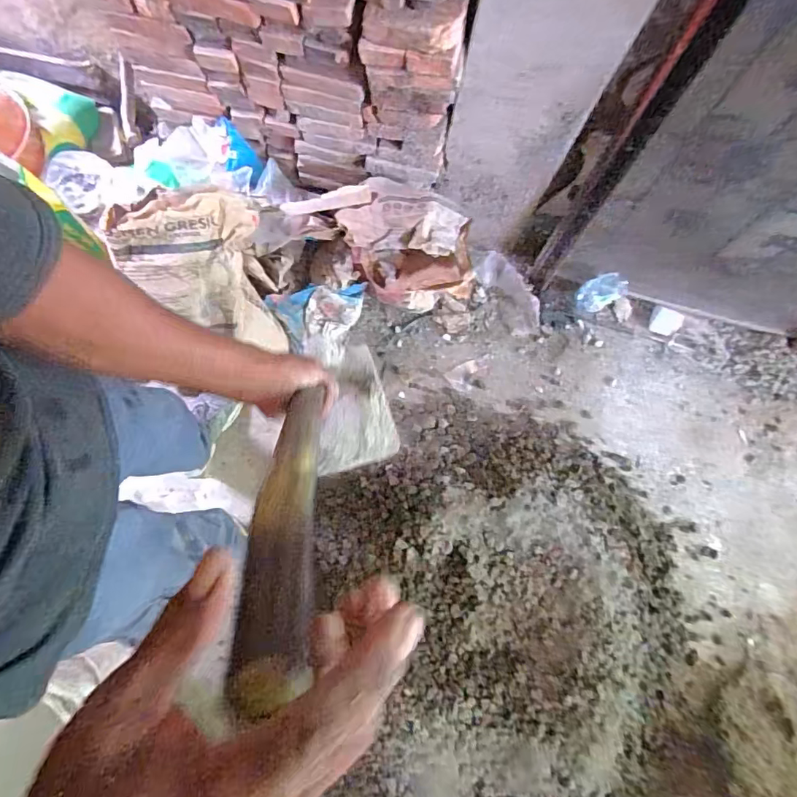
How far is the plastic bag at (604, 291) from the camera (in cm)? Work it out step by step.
Opposite edges: (575, 309), (627, 281)
Real span ≈ 16.7 cm
Apparent span = √((627 − 575)² + (309 − 281)²) = 59 px
Focal length ≈ 490 px
Depth = focal length × real span / apparent span = 490 × 16.7 / 59 = 138.7 cm
